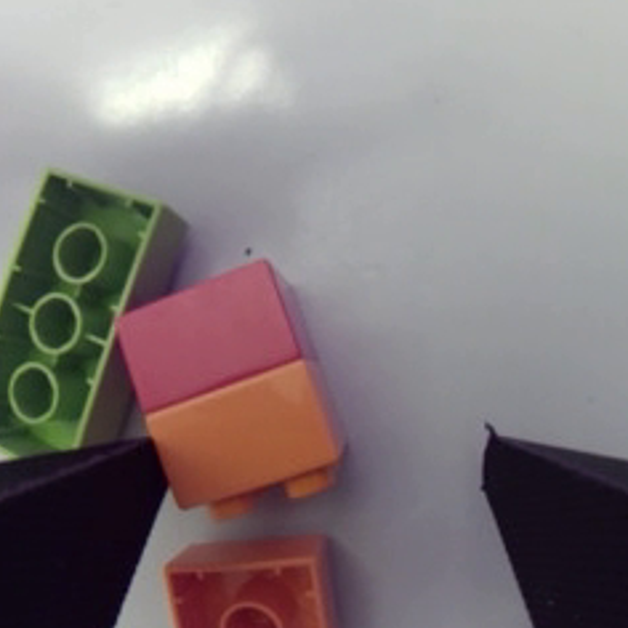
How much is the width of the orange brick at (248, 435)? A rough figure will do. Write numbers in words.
two centimetres
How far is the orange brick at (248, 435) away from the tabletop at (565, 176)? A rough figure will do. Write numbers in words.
nine centimetres
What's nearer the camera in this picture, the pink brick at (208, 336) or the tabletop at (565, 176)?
the pink brick
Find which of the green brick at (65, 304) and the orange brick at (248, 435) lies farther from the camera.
the green brick
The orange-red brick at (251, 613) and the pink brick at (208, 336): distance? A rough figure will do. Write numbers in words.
six centimetres
